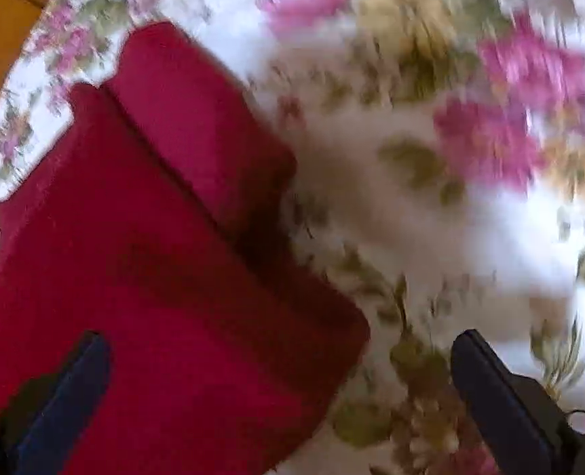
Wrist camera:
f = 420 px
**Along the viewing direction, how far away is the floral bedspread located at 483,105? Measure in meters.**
0.134

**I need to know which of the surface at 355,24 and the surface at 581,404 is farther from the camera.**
surface at 355,24

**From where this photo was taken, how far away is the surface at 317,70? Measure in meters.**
0.171

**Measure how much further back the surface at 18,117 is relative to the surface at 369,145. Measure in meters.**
0.184

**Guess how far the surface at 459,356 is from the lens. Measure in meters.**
0.106

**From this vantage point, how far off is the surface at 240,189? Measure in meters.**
0.150

